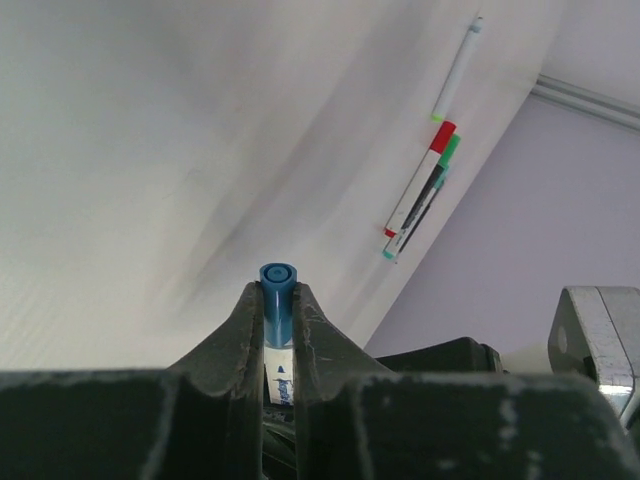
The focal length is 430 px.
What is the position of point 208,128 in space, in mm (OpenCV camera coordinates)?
(-42, -42, 158)

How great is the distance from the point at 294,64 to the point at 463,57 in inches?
8.58

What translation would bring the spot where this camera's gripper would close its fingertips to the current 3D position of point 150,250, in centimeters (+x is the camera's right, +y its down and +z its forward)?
(-5.3, -1.4, 1.7)

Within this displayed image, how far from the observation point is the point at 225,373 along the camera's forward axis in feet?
0.24

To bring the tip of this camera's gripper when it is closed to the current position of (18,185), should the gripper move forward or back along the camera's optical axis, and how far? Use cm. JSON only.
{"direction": "back", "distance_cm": 4.0}

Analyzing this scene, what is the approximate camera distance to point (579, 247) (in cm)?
73.6

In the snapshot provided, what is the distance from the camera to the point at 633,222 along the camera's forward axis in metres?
0.73

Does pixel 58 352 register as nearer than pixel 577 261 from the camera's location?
Yes

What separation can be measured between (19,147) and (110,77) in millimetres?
31

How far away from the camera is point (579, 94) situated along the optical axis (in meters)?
0.77

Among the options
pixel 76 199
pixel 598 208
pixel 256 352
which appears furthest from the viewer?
pixel 598 208

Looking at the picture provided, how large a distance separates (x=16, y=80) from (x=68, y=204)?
0.04 metres

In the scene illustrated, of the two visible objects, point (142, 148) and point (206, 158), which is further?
point (206, 158)

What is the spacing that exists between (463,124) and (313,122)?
1.040ft

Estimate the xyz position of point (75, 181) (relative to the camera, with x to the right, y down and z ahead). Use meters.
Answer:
(-0.073, -0.018, 0.122)

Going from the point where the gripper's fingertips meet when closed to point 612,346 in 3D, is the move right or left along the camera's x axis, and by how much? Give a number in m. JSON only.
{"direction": "right", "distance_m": 0.105}

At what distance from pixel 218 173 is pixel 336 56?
0.08 metres

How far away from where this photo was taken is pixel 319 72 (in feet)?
0.66

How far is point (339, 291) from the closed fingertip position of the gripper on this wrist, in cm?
28.0

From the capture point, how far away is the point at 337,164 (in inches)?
10.55

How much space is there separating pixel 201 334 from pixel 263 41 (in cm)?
15.5

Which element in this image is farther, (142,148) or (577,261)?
(577,261)

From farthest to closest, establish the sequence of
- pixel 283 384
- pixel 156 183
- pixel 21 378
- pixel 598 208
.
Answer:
pixel 598 208
pixel 283 384
pixel 156 183
pixel 21 378

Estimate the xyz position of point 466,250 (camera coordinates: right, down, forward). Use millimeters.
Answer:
(253, 18, 774)

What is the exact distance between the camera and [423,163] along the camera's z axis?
0.42 metres

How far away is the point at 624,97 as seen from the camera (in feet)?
2.43

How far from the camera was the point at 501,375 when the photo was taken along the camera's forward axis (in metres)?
0.04
